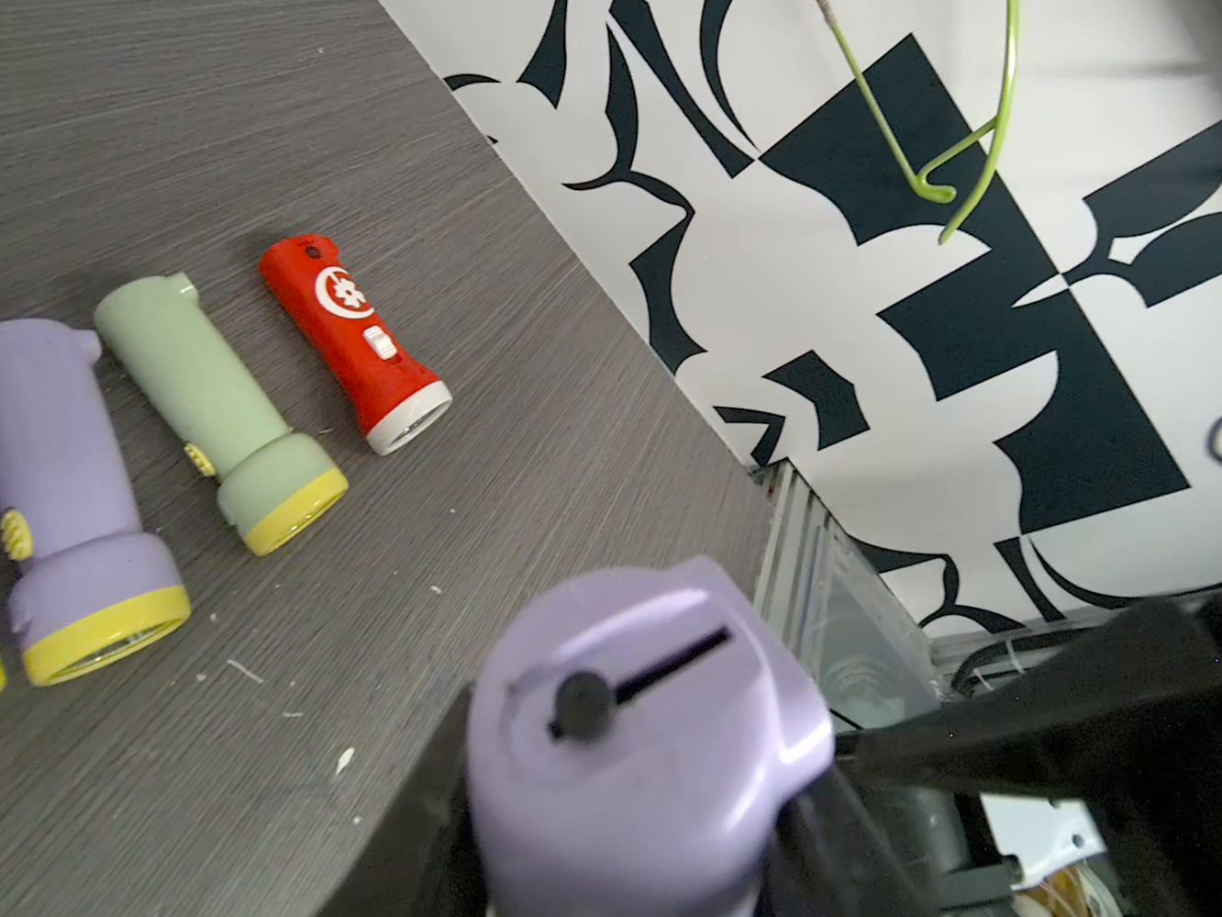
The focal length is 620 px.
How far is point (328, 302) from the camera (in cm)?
32.3
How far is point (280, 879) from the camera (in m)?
0.239
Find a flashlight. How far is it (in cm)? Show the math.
Pixel: (279, 477)
Opposite edges: (119, 287), (307, 525)
Span in the image = sqrt((307 - 119)^2 + (525 - 287)^2) = 303 px
Real span: about 12.3 cm
Depth = focal length * real span / span in the image = 620 * 12.3 / 303 = 25.2 cm
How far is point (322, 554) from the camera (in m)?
0.301
